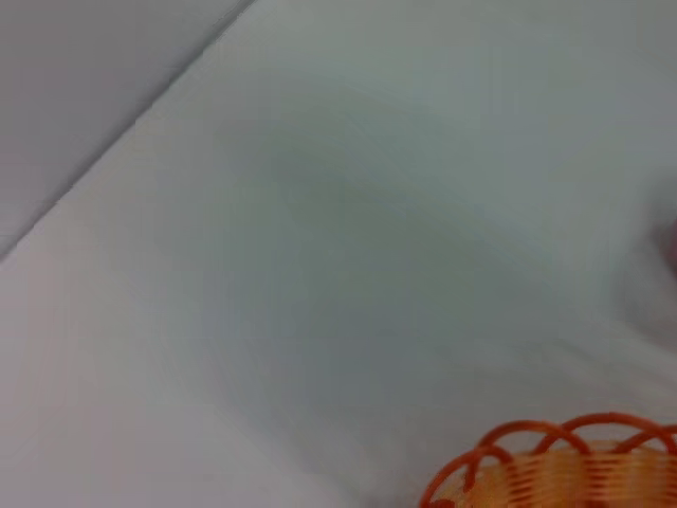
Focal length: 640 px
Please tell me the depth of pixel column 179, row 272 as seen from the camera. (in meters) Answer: 0.303 m from the camera.
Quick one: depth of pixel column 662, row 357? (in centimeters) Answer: Roughly 28.0 cm.
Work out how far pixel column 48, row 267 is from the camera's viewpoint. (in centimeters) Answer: 31.0 cm, roughly.
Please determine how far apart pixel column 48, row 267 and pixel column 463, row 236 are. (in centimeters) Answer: 19.9 cm
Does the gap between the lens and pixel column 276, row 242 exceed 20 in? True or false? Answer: false
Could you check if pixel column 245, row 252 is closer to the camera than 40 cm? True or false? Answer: true
